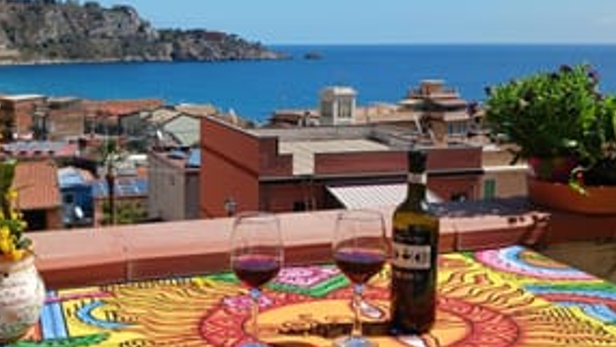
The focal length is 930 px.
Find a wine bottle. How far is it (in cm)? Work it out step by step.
Pixel: (414, 253)
Edges: (412, 332), (418, 149)
Size in pixels = sqrt((418 - 412)**2 + (332 - 149)**2) = 183 px
True size ~ 28.9 cm
Depth = focal length * true size / size in pixels = 930 * 28.9 / 183 = 146.9 cm
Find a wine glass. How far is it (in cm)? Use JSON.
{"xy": [255, 272], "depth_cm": 142.9}
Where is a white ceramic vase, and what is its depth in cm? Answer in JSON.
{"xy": [3, 300], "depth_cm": 142.6}
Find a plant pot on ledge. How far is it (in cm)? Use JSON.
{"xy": [582, 197], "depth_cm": 225.6}
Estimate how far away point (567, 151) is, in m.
2.272
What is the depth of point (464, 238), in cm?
210.1
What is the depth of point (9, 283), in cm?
142.5
